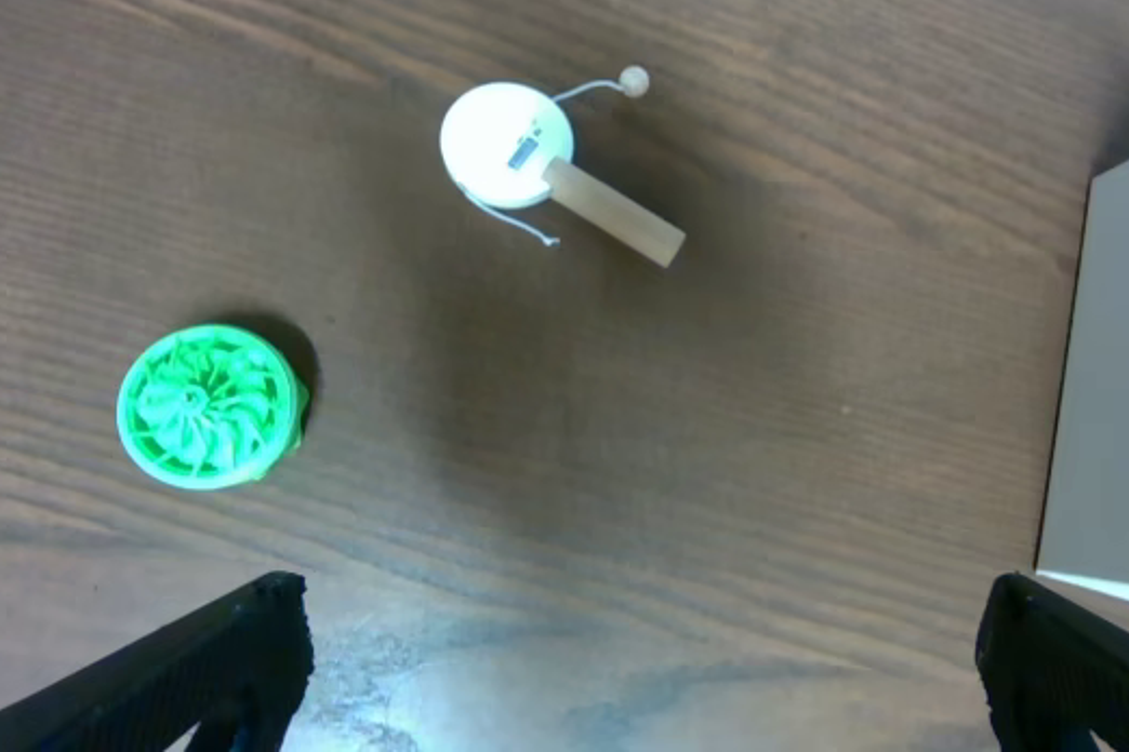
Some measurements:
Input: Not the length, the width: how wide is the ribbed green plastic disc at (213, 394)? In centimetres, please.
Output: About 5.3cm across.
